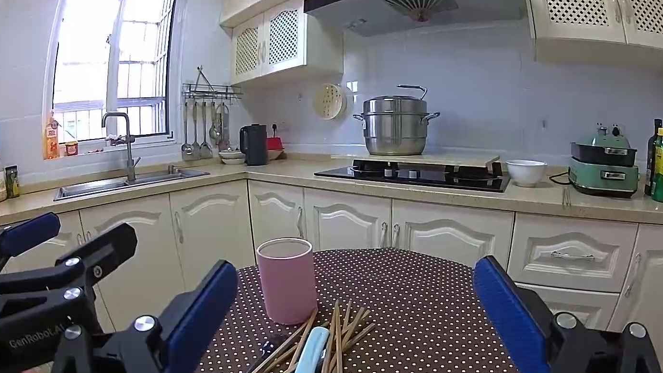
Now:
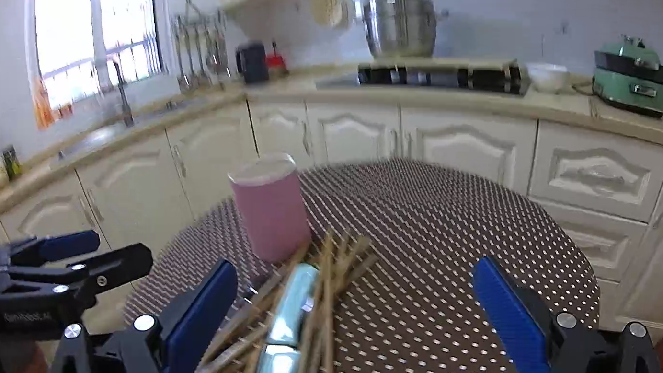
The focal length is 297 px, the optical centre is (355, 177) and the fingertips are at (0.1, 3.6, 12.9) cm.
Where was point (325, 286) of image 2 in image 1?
[337, 342]
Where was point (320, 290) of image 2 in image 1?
[332, 345]
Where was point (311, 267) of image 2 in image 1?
[324, 328]
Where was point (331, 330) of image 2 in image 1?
out of view
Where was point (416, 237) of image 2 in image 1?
[409, 311]
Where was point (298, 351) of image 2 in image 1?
out of view
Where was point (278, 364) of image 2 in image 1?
out of view
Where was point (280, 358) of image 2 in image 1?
out of view
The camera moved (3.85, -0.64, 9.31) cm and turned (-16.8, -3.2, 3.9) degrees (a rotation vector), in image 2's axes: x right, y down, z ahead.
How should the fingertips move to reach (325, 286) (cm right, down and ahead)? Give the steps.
Match in image 1: (337, 342)
Lens distortion: too large to triangulate
Depth by eye ~ 30.9 cm
Right of the camera ~ -3.2 cm
Down from the camera ~ 12.1 cm
From the fingertips = (right, down, depth) - fingertips = (-3.2, 12.1, 30.9) - (0.1, 3.6, 12.9) = (-3.3, 8.5, 18.0) cm
Between the fingers? no
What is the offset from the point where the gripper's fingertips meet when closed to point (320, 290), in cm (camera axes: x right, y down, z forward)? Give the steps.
Match in image 1: (332, 345)
Lens distortion: too large to triangulate
Depth by eye ~ 30.4 cm
Right of the camera ~ -3.7 cm
Down from the camera ~ 12.3 cm
From the fingertips = (right, down, depth) - fingertips = (-3.7, 12.3, 30.4) - (0.1, 3.6, 12.9) = (-3.8, 8.7, 17.5) cm
Between the fingers? no
